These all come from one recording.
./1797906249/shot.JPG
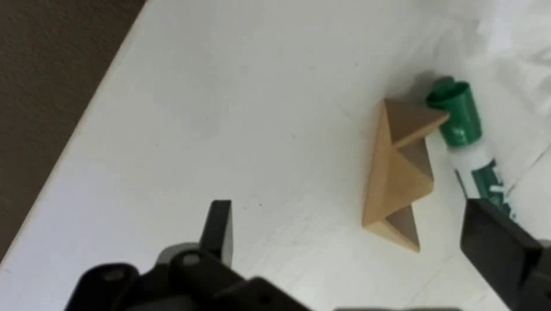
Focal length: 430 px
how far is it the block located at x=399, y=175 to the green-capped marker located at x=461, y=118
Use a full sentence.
In the real scene, the block located at x=399, y=175 and the green-capped marker located at x=461, y=118 are separated by 1.3 inches, point to point.
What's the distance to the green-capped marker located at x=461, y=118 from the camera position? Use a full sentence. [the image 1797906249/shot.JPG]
The z-distance from the camera to the green-capped marker located at x=461, y=118 is 6.9 inches.
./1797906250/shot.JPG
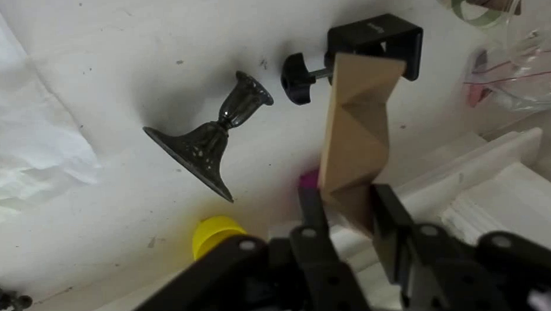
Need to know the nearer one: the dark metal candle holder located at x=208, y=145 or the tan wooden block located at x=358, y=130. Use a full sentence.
In the depth comparison of the dark metal candle holder located at x=208, y=145 and the tan wooden block located at x=358, y=130, the closer one is the tan wooden block.
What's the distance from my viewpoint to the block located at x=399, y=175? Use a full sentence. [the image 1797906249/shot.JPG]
Seen from the camera, the block located at x=399, y=175 lies at a depth of 6.9 inches.
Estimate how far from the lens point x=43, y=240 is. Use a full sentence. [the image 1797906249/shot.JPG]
From the look of it, point x=43, y=240 is 7.9 inches from the camera.
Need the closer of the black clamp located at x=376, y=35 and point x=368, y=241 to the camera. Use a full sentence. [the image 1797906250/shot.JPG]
Comparing the black clamp located at x=376, y=35 and point x=368, y=241, the smaller distance from the camera belongs to the black clamp located at x=376, y=35.
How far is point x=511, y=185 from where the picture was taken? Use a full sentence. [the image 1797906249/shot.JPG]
Measured from the camera, point x=511, y=185 is 8.1 inches away.
